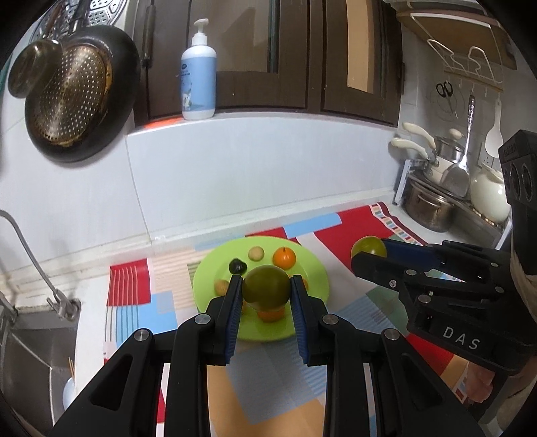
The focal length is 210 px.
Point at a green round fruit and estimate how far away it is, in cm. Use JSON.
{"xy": [265, 285], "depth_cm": 10.6}
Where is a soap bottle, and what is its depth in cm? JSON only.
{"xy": [198, 60], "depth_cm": 22.6}
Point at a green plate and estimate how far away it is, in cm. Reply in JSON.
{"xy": [213, 267], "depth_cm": 34.4}
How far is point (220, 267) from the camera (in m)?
0.348
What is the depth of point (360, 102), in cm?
44.8
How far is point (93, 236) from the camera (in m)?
0.293
